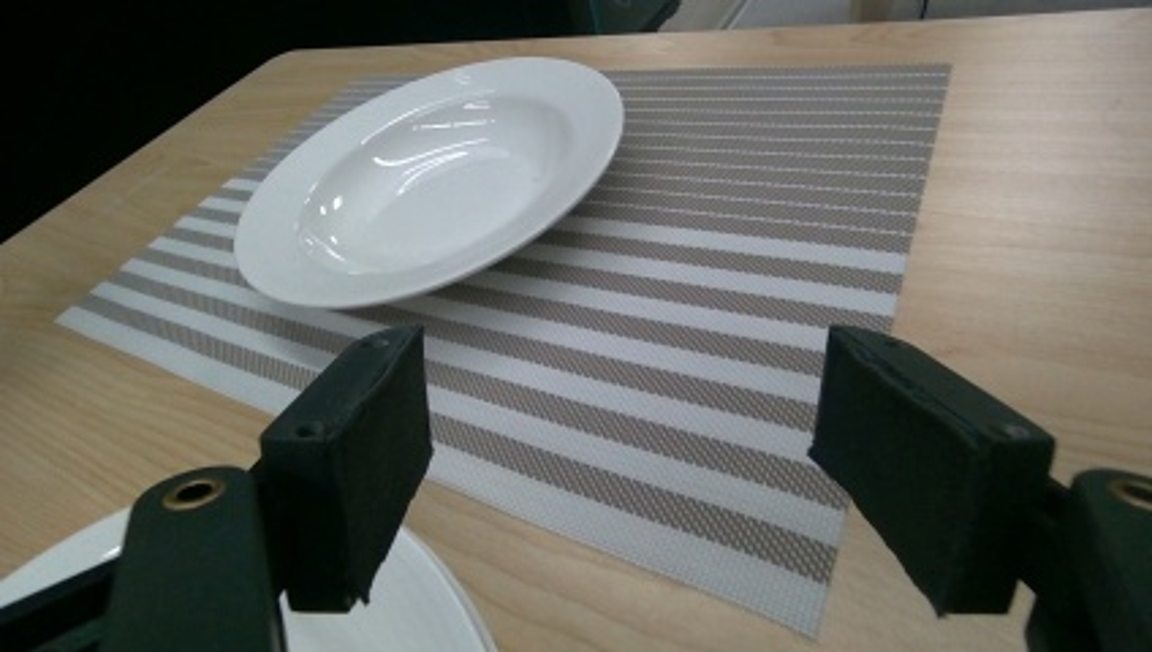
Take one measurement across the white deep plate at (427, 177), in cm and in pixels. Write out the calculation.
Real span ≈ 20.1 cm
Edges: (243, 276), (615, 90)
Span in pixels = √((615 - 243)² + (276 - 90)²) = 416 px
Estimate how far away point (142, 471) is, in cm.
26.4
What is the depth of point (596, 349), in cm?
23.8
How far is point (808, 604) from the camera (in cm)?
16.0
